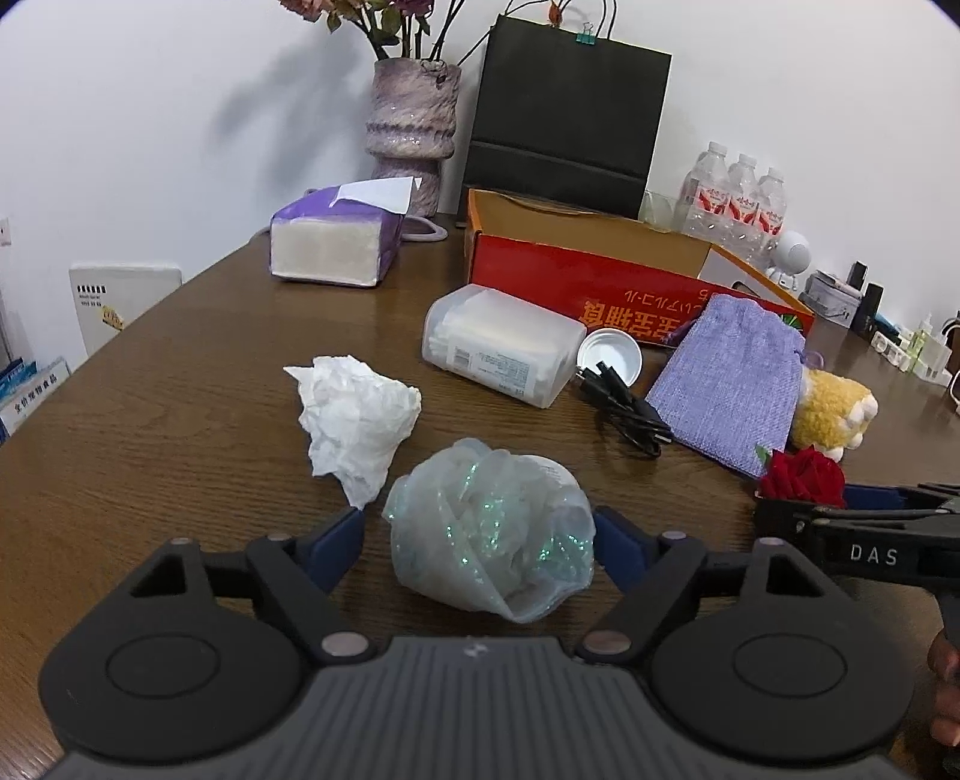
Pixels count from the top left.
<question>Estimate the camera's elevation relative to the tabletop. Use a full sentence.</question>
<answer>The camera is 14.9 cm above the tabletop.</answer>
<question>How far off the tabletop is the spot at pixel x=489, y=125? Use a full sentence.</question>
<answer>The spot at pixel x=489, y=125 is 15.4 cm above the tabletop.</answer>
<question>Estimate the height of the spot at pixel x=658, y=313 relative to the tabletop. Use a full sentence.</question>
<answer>The spot at pixel x=658, y=313 is 3.9 cm above the tabletop.</answer>
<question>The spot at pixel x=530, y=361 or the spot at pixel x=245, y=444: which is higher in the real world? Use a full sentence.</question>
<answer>Of the spot at pixel x=530, y=361 and the spot at pixel x=245, y=444, the spot at pixel x=530, y=361 is higher.</answer>
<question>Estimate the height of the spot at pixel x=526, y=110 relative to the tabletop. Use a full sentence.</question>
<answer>Relative to the tabletop, the height of the spot at pixel x=526, y=110 is 18.5 cm.</answer>
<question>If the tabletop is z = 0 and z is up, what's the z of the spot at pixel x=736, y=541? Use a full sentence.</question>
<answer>Relative to the tabletop, the height of the spot at pixel x=736, y=541 is 0.0 cm.</answer>
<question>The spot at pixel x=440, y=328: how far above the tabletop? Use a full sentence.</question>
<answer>Measured up from the tabletop, the spot at pixel x=440, y=328 is at 3.3 cm.</answer>
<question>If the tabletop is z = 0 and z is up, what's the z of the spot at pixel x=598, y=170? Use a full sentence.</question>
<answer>Measured up from the tabletop, the spot at pixel x=598, y=170 is at 11.9 cm.</answer>
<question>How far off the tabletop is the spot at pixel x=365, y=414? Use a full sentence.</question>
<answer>The spot at pixel x=365, y=414 is 3.0 cm above the tabletop.</answer>
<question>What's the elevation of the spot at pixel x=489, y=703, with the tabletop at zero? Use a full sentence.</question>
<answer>Relative to the tabletop, the height of the spot at pixel x=489, y=703 is 9.2 cm.</answer>
